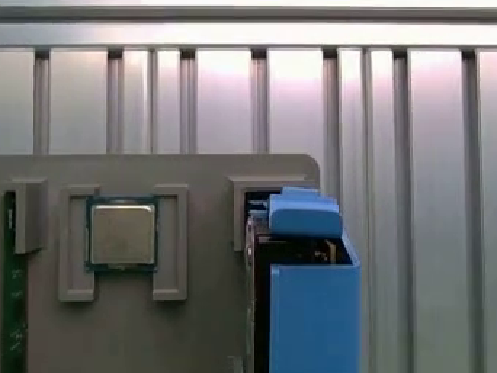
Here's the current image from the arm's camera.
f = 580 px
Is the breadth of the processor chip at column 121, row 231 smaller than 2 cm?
no
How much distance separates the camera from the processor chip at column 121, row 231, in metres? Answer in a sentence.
The distance from the camera to the processor chip at column 121, row 231 is 0.289 m.
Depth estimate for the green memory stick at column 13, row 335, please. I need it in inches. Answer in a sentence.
Looking through the camera, the green memory stick at column 13, row 335 is about 11.1 in away.
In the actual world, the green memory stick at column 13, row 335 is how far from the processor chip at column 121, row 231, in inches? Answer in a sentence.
The green memory stick at column 13, row 335 and the processor chip at column 121, row 231 sit about 2.9 in from each other.
